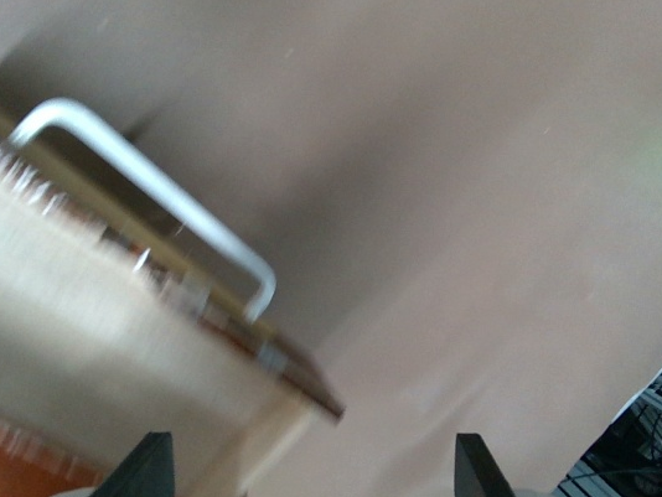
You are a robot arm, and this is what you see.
Compare the depth of the surface at [175, 35] and the surface at [37, 300]. Which is farther?
Answer:
surface at [175, 35]
How far is the surface at [627, 299] from where the picture was taken? Measure in centimeters.
Answer:
63.4
Next: depth of the surface at [616, 150] minus depth of the surface at [212, 449]. Measure in centimeters.
Answer:
22.7
